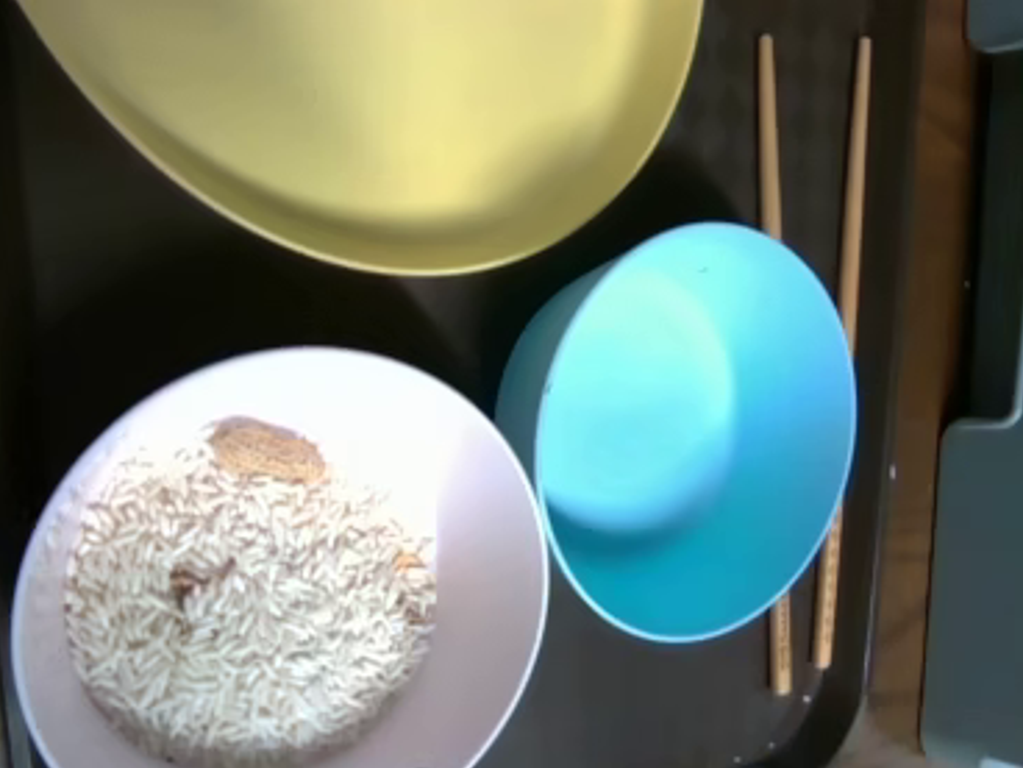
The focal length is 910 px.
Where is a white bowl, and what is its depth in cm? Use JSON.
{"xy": [398, 429], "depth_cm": 23.6}
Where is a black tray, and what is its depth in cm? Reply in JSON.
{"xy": [120, 288], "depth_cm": 21.1}
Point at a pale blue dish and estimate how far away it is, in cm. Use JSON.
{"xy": [676, 382], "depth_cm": 30.4}
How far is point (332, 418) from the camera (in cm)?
23.5
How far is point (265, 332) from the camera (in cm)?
23.2
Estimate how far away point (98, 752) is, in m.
0.20
